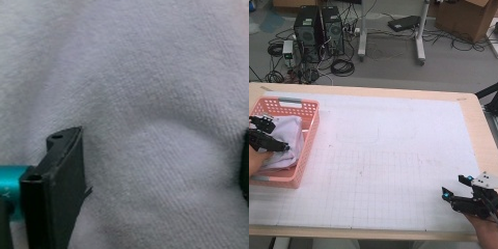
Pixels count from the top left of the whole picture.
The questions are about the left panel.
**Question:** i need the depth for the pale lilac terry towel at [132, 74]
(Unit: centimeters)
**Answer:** I'd say 11.4 centimeters.

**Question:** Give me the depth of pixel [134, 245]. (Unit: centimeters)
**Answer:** It's 10.7 centimeters away.

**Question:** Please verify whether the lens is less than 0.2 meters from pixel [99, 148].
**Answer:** yes

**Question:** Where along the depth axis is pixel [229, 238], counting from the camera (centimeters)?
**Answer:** 10.0 centimeters from the camera.

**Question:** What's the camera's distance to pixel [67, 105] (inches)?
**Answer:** Maybe 4.6 inches.

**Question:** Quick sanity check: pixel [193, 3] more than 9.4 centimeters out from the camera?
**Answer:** yes

